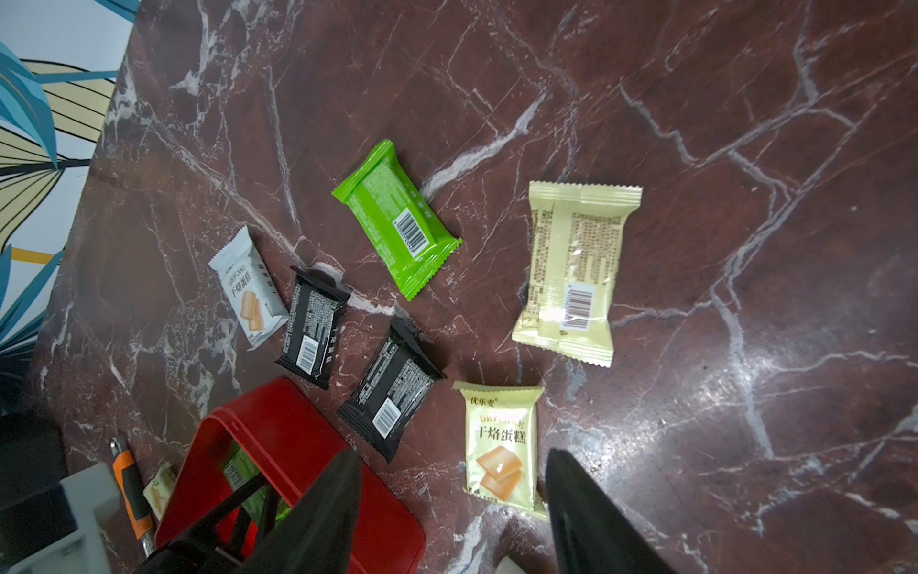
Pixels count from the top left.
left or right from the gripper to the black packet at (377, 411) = left
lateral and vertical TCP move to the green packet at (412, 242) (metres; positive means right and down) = -0.026, -0.017
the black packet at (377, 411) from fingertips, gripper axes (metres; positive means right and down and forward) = -0.054, 0.093, 0.106
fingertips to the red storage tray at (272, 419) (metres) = 0.207
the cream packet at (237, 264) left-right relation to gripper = left
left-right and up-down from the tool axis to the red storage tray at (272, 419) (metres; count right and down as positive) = -0.136, 0.108
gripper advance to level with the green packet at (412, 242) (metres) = 0.132
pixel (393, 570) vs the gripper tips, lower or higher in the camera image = lower
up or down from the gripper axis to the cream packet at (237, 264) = down
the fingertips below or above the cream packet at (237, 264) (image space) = below
